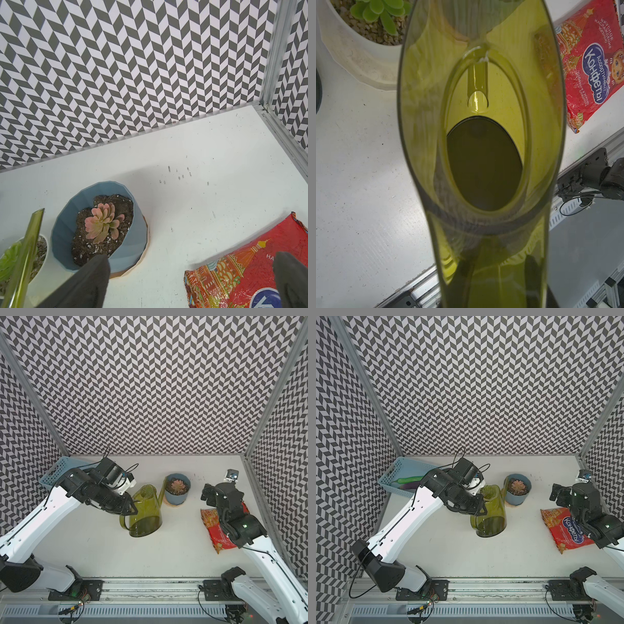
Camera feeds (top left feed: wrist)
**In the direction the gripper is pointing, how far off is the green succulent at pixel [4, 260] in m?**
0.112 meters.

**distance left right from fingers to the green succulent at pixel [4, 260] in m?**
Just about 0.277 meters to the left.

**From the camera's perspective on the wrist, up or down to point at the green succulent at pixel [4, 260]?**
Move the hand down.

